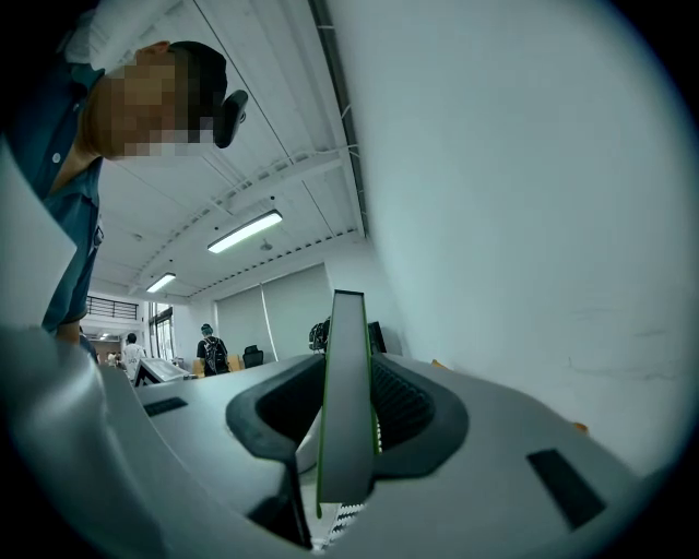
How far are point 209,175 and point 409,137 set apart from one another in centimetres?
190.6

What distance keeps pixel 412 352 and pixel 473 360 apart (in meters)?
1.855

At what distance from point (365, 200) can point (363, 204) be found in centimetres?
17.2

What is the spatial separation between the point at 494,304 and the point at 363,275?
9.261 feet

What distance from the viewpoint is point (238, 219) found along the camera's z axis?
6.595 ft

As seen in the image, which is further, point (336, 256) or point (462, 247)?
point (336, 256)

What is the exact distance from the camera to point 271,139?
118.7 cm

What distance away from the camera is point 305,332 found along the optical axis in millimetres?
3300

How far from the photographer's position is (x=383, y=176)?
40.28 inches

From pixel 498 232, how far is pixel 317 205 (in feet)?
7.770

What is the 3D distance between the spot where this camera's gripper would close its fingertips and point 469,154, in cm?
47.5

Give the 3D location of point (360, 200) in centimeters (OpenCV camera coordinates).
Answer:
(16.1, -109.0, 227.7)

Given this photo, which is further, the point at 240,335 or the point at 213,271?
the point at 240,335

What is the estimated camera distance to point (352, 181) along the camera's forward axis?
176.8 cm

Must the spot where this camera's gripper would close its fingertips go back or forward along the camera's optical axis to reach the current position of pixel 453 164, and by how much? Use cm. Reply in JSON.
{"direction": "forward", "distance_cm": 24.6}

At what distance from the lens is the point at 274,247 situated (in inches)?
119.05

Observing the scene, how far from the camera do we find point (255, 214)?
6.708 ft

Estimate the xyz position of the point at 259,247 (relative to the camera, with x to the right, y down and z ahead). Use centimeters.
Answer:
(-169.7, -52.1, 284.6)

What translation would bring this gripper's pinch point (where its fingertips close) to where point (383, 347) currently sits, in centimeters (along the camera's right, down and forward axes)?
(50.8, 102.0, 218.0)

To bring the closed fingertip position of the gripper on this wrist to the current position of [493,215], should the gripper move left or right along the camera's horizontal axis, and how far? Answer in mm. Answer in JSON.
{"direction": "right", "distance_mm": 334}

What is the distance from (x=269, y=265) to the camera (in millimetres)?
3555

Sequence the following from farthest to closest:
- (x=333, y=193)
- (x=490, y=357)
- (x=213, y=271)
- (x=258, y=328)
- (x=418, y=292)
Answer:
1. (x=258, y=328)
2. (x=213, y=271)
3. (x=333, y=193)
4. (x=418, y=292)
5. (x=490, y=357)

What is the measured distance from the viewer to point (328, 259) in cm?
339.3

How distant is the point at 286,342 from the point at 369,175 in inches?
136.40

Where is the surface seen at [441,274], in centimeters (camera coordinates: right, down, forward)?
(41.8, -0.2, 69.3)

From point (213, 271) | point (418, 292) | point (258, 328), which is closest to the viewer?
point (418, 292)

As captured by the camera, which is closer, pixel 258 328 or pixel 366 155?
pixel 366 155
